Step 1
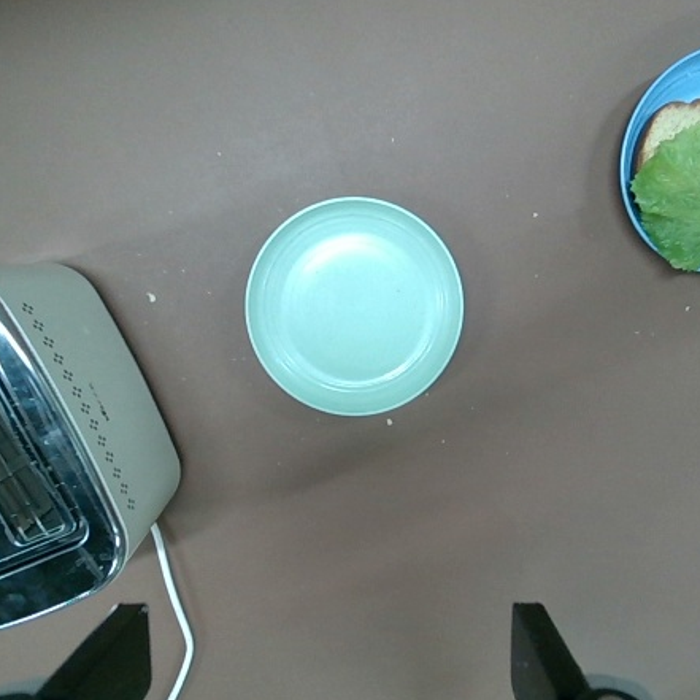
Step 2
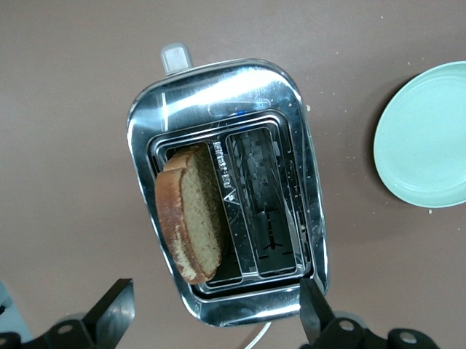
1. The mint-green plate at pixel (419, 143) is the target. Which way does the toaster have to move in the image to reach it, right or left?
Right
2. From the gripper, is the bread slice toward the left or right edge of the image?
Left
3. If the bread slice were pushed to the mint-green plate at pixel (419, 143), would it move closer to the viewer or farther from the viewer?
Farther
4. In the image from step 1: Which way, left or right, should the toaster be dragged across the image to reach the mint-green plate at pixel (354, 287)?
Right
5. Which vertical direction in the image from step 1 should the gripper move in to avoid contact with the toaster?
Down
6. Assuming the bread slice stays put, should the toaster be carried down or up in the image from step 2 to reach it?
Down
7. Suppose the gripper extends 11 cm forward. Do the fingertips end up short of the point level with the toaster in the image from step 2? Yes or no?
No
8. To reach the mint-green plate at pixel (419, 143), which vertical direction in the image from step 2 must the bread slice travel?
Up
